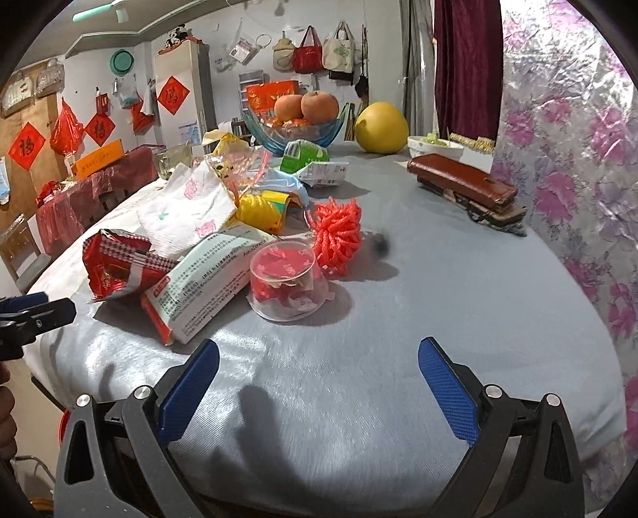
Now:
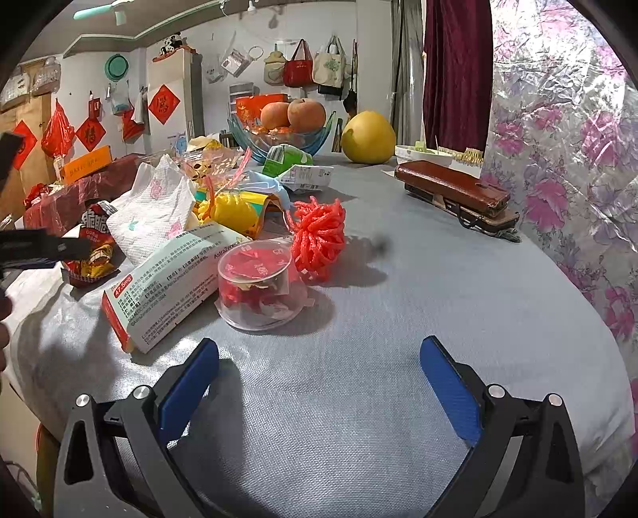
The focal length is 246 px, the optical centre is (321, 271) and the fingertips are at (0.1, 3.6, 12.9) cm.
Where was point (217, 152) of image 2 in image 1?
[236, 151]
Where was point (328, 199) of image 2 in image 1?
[344, 194]
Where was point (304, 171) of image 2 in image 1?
[321, 168]
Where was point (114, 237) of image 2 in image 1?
[147, 238]
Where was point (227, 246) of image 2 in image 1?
[255, 245]
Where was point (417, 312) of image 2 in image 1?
[425, 306]
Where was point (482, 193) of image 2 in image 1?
[490, 189]
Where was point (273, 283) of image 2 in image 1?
[300, 281]
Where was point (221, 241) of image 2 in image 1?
[248, 240]
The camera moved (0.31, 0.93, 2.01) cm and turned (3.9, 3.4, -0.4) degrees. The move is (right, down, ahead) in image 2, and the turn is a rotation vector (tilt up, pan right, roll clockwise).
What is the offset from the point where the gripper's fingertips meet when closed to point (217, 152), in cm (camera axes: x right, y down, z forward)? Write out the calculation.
Same point in image 1: (236, 151)
Lens distortion: too large to triangulate
Depth ≈ 22.5 cm
Right of the camera ≈ -11.1 cm
Down from the camera ≈ -12.8 cm
Offset = (right, down, depth) − fingertips = (-11.1, -12.8, 22.5) − (0.1, 3.6, 12.9) = (-11.2, -16.4, 9.6) cm
Would the fingertips close on that exact spot? no
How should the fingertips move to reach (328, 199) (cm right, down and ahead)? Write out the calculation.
Same point in image 1: (344, 194)
Lens distortion: too large to triangulate
Depth ≈ 29.8 cm
Right of the camera ≈ 1.0 cm
Down from the camera ≈ -9.0 cm
Offset = (right, down, depth) − fingertips = (1.0, -9.0, 29.8) − (0.1, 3.6, 12.9) = (0.9, -12.6, 16.9) cm
Would the fingertips close on that exact spot? no
